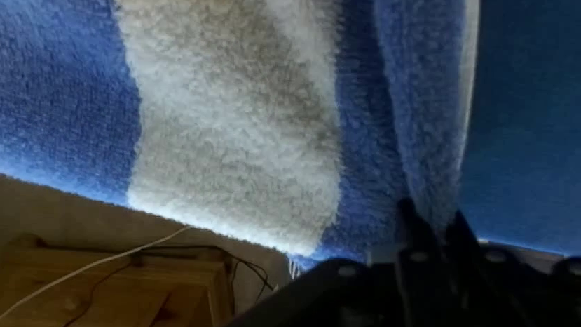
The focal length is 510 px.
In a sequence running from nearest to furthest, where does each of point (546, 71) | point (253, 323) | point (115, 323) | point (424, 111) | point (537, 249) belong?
point (253, 323)
point (424, 111)
point (546, 71)
point (537, 249)
point (115, 323)

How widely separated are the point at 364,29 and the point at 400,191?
0.052m

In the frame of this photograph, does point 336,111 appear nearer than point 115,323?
Yes

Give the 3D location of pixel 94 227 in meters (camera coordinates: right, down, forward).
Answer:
(-0.553, 0.183, 1.514)

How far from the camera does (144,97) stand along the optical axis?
18.8 cm

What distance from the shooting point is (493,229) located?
21.1cm

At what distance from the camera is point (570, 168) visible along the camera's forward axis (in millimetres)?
191

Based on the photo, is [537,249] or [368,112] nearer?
[368,112]

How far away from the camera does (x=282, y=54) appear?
0.164m

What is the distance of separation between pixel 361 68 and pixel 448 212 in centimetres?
5.1

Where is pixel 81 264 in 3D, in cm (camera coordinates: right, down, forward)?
(-54.0, 26.4, 139.0)

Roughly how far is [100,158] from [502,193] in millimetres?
157

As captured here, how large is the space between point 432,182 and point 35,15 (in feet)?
0.490

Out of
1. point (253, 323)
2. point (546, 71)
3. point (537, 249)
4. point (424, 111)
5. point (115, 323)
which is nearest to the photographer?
point (253, 323)

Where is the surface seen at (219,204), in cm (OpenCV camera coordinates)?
(-2.5, 1.5, 18.5)

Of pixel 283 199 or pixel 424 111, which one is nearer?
pixel 424 111

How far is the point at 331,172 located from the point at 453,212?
42 millimetres

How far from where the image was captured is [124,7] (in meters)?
0.179

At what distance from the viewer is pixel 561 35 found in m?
0.170

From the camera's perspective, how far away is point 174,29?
173 millimetres

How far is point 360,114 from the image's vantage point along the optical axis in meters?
0.160

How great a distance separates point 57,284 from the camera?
1.321 meters

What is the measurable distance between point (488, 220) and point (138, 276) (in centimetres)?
125.7
